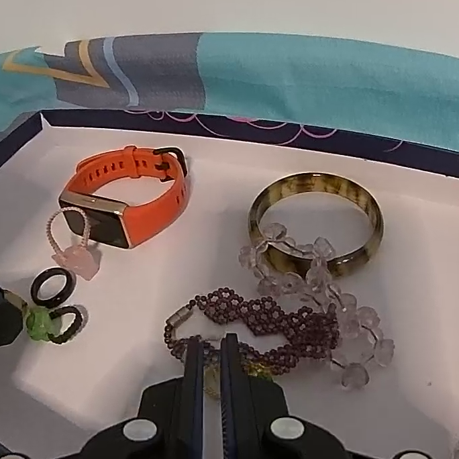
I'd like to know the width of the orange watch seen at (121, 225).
64 millimetres

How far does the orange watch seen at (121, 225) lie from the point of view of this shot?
184 millimetres

